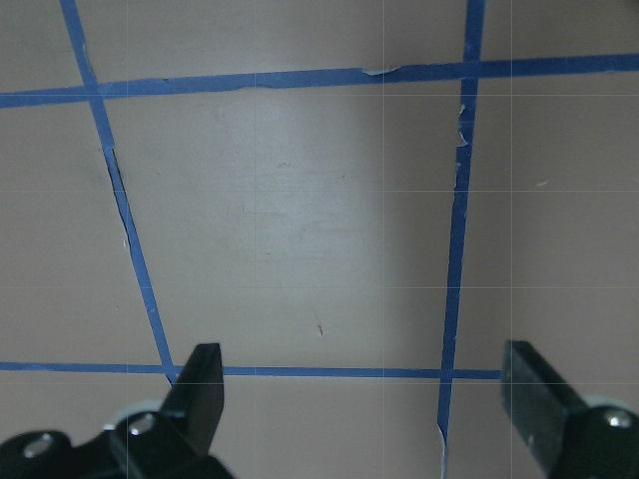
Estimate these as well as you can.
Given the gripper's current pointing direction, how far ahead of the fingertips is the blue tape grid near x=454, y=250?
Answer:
Roughly 6.9 inches ahead of the tips.
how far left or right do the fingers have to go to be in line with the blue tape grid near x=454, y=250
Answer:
2.9 inches to the right, roughly.
